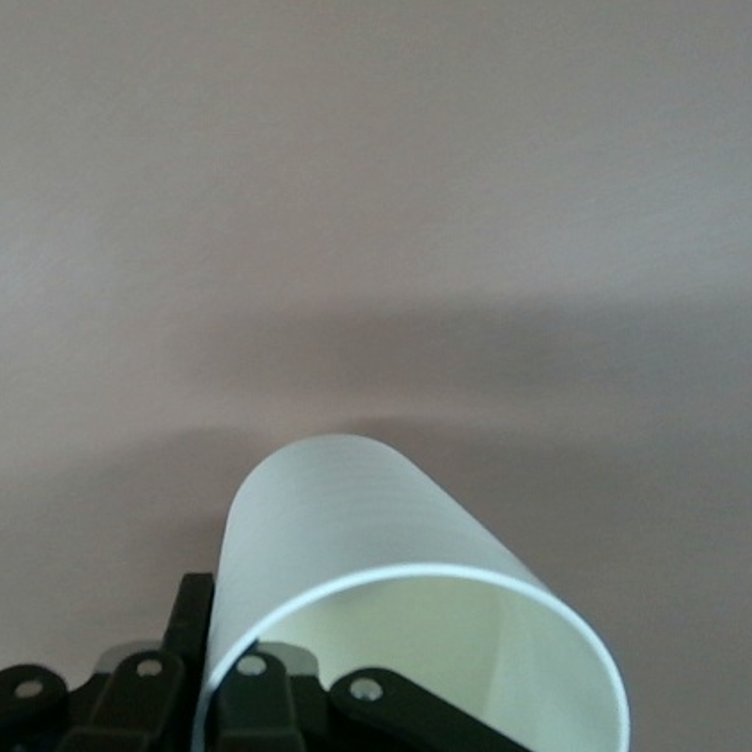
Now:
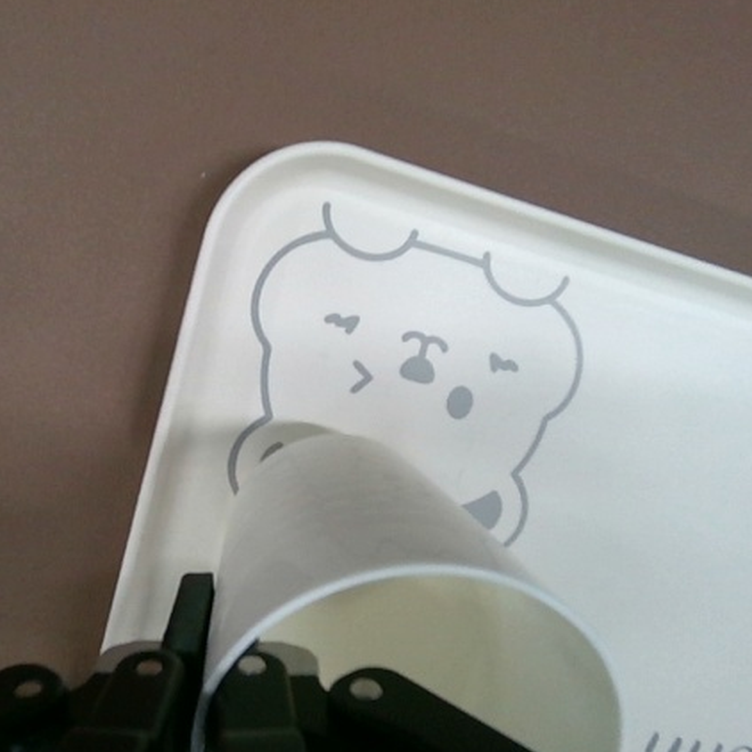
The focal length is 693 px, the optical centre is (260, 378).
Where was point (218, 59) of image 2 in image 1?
out of view
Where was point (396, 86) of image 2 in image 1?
out of view
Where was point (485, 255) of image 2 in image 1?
out of view
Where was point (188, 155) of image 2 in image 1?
out of view
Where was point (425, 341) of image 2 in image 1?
out of view
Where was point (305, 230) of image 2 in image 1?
out of view
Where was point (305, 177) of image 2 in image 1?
out of view
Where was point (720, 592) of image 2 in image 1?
out of view
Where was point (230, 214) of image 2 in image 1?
out of view
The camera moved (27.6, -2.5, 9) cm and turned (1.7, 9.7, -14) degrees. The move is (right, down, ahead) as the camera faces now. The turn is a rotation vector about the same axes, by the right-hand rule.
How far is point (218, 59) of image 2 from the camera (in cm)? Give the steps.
Match in image 1: out of view, so can't triangulate
Depth by eye ~ 18.4 cm
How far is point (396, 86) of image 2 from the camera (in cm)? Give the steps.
Match in image 1: out of view, so can't triangulate
Depth by eye ~ 19.3 cm
